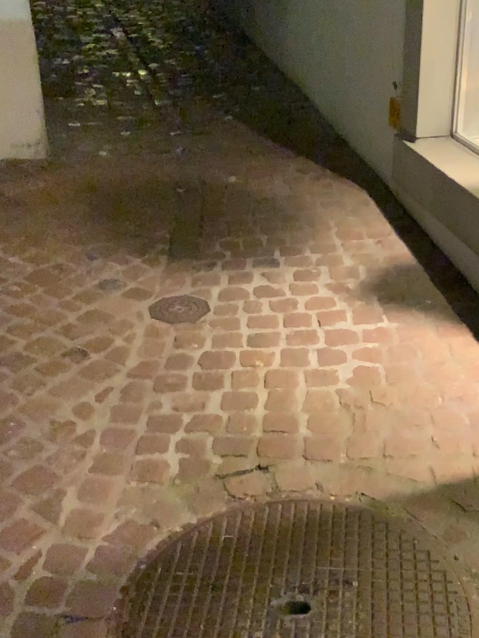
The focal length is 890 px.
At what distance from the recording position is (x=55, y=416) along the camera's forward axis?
2359 mm

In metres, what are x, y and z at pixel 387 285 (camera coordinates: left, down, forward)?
(-0.49, -0.11, 2.97)

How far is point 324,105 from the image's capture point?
4.56 meters

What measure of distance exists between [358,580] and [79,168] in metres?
2.66

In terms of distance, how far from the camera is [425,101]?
3.29m

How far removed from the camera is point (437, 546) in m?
1.88

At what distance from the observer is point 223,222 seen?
3.50 metres

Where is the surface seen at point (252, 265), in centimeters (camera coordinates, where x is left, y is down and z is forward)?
(-5, -19, 316)

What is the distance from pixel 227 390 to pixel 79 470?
0.49 meters

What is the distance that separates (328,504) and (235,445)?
1.05 ft

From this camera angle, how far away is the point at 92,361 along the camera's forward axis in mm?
2599

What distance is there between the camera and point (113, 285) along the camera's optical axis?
3.02m

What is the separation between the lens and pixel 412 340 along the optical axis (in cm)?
264

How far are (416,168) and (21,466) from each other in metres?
1.82

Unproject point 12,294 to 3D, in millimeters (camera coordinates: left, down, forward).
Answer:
(725, -77, 2941)

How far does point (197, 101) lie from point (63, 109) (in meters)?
0.72

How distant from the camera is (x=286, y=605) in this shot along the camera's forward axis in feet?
5.76
